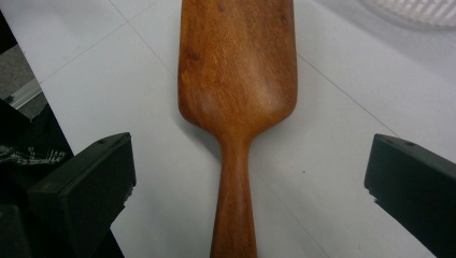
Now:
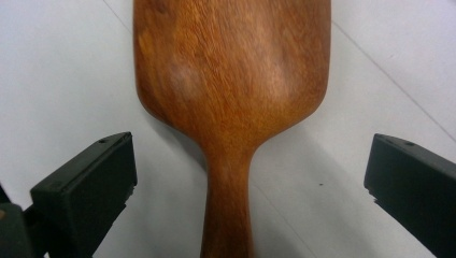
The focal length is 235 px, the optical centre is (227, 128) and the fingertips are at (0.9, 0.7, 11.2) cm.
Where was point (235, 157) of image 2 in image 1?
[238, 143]
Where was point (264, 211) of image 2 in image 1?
[262, 191]
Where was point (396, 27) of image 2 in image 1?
[353, 65]
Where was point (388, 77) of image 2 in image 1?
[350, 98]
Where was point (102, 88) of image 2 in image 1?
[153, 111]
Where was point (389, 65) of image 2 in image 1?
[350, 89]
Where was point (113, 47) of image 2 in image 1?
[162, 85]
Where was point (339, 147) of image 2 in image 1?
[316, 146]
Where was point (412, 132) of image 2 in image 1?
[370, 134]
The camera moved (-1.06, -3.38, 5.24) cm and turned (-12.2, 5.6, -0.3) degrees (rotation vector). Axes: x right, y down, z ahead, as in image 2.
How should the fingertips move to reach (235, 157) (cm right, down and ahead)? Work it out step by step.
Same point in image 1: (238, 143)
Lens distortion: small
Corrected for the turn = (238, 143) rotated by (12.2, -5.6, 0.3) degrees = (215, 93)
Disparity in y = 93 - 157 = -64 px
Pixels from centre = 93 - 128 = -35 px
Depth = (focal length * move down - pixels from centre * move ahead) / disparity = (235 * (-3.38) - (-35) * 5.24) / (-64) = (-794.3 - (-183.4)) / (-64) = -610.9 / (-64) = 9.5 cm
Right of the camera = (x - centre x) * depth / focal length = (235 - 227) * 9.5 / 235 = 0.3 cm
Down from the camera = (y - centre y) * depth / focal length = (157 - 128) * 9.5 / 235 = 1.2 cm
Offset = (right, down, depth) - fingertips = (0.3, 1.2, 9.5) - (0.9, 0.7, 11.2) = (-0.6, 0.5, -1.7) cm
If I closed now, would that point be between the fingertips? yes
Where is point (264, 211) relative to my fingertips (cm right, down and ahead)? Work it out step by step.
Same point in image 1: (262, 191)
Lens distortion: small
Corrected for the turn = (262, 191) rotated by (12.2, -5.6, 0.3) degrees = (238, 139)
Disparity in y = 139 - 211 = -72 px
Pixels from centre = 139 - 128 = 11 px
Depth = (focal length * move down - pixels from centre * move ahead) / disparity = (235 * (-3.38) - 11 * 5.24) / (-72) = (-794.3 - 57.64) / (-72) = -851.94 / (-72) = 11.8 cm
Right of the camera = (x - centre x) * depth / focal length = (264 - 227) * 11.8 / 235 = 1.9 cm
Down from the camera = (y - centre y) * depth / focal length = (211 - 128) * 11.8 / 235 = 4.2 cm
Offset = (right, down, depth) - fingertips = (1.9, 4.2, 11.8) - (0.9, 0.7, 11.2) = (1.0, 3.5, 0.6) cm
If I closed now, would that point be between the fingertips? no
